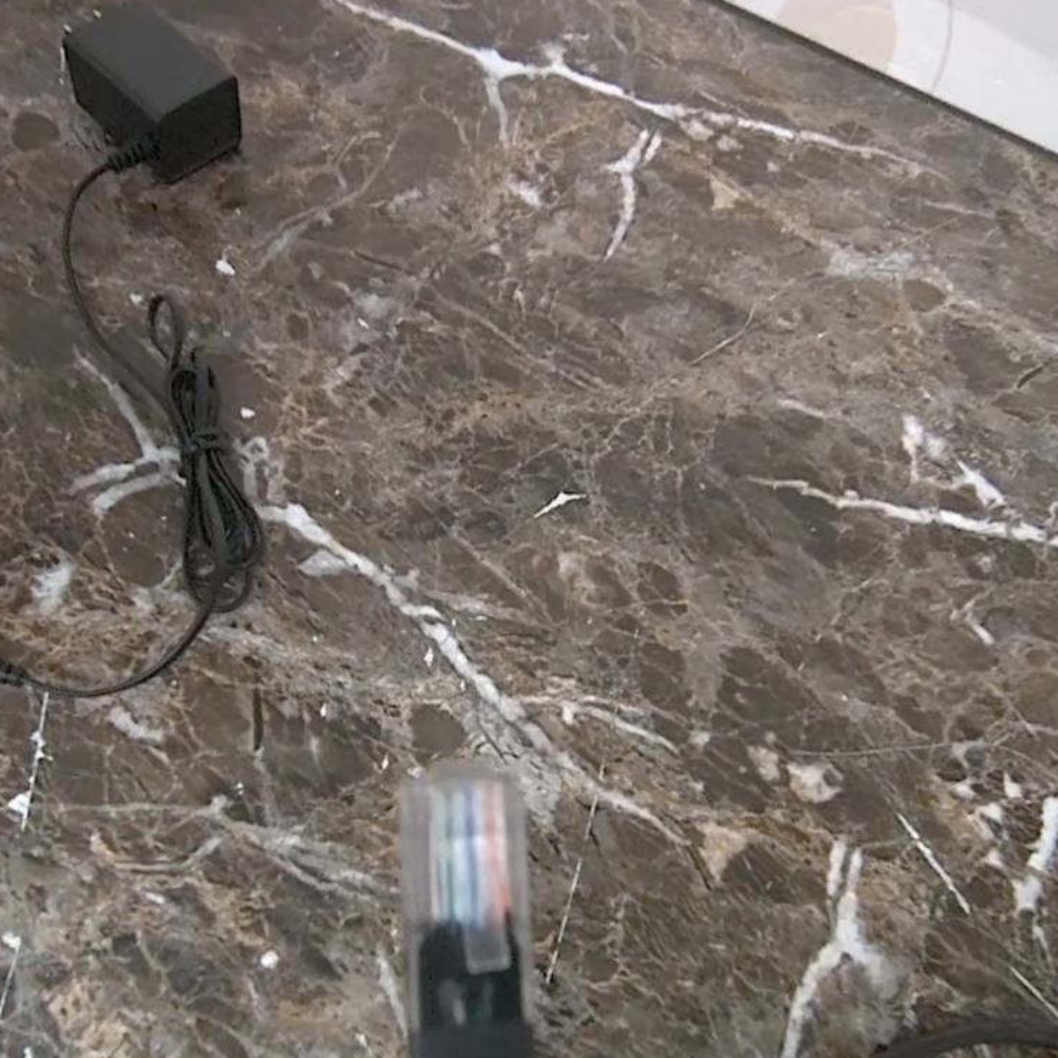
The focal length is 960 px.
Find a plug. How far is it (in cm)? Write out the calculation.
Position in the image: (153, 85)
Opposite edges: (100, 128), (203, 51)
Apparent size = √((203 - 100)² + (128 - 51)²) = 129 px
Real size ≈ 4.3 cm
Distance = focal length × real size / apparent size = 960 × 4.3 / 129 = 32.0 cm
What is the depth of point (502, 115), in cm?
37.7
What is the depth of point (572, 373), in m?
0.329
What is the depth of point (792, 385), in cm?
34.3
